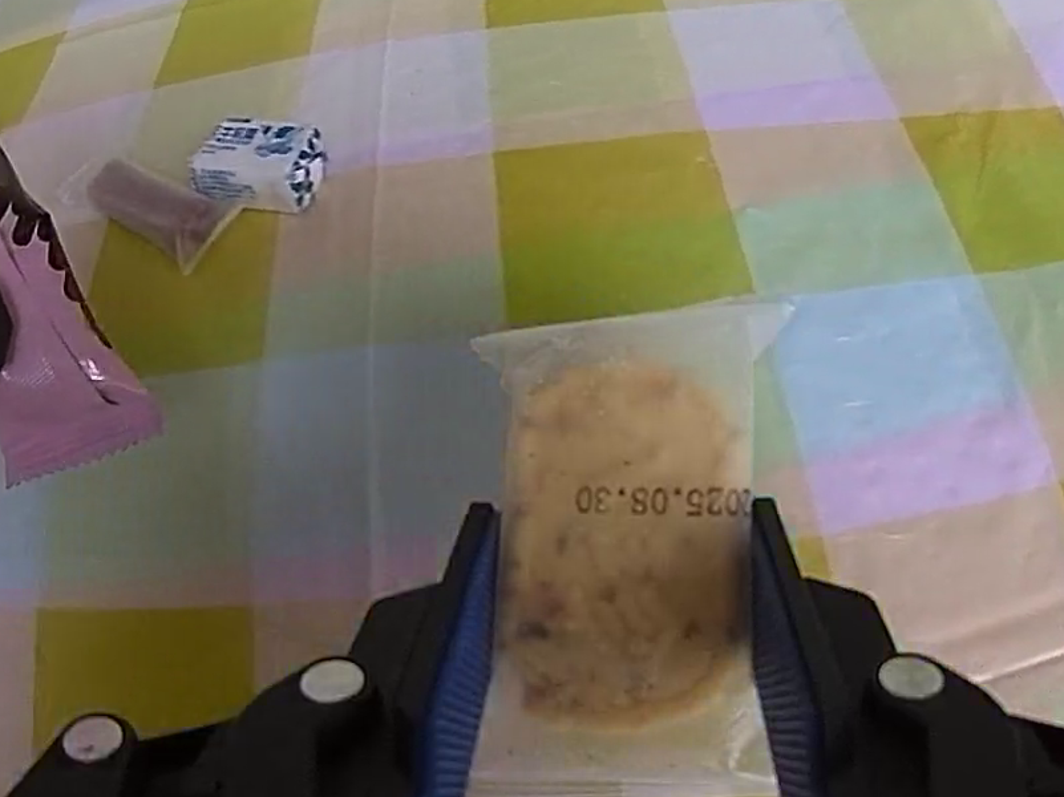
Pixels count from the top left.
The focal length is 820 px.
The cookie at x=624, y=551 and the white candy at x=255, y=161 sit about 0.140 meters from each other.
To grasp the cookie at x=624, y=551, the gripper must open about 0.033 meters.
The estimate for the length of the cookie at x=624, y=551 is 0.051 meters.
